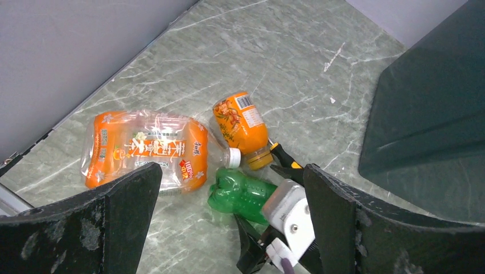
Sliding the small orange bottle seen at (239, 121) over to the green bottle seen at (239, 192) would move it in the image in this vertical direction: down.
From the small orange bottle seen at (239, 121), the spot where the screwdriver seen at (287, 161) is lies, in the camera's frame, 7.6cm right, 6.2cm down and 4.0cm forward.
